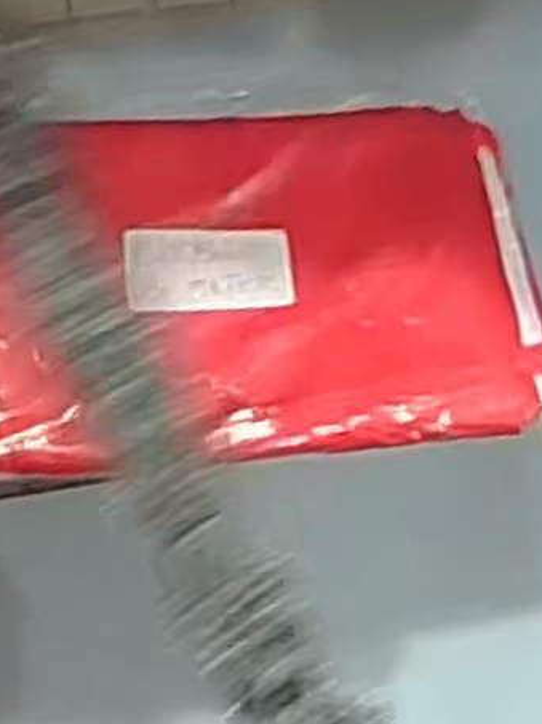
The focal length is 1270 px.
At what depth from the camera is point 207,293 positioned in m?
0.494

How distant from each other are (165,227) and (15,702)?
1.449ft

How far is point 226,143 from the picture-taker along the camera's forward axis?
52.0 cm

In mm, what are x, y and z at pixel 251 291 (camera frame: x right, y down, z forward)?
(-7, -27, 498)

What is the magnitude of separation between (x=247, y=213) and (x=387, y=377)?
8.7 cm

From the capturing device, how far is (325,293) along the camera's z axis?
1.651 feet

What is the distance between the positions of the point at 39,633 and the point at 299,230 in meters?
0.465

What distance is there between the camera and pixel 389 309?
1.644ft

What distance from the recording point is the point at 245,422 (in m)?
0.474

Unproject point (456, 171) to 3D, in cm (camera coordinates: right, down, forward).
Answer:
(7.6, -7.7, 52.5)

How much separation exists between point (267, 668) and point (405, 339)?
0.143m

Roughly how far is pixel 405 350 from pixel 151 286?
10.1cm

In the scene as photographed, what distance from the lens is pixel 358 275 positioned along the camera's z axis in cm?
50.7

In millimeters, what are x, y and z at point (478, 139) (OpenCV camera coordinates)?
(87, -92, 536)

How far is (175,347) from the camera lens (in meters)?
0.481

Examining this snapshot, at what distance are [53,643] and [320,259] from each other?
45.8 centimetres

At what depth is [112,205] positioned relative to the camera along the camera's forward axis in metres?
0.495

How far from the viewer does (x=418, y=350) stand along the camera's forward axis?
0.495 metres
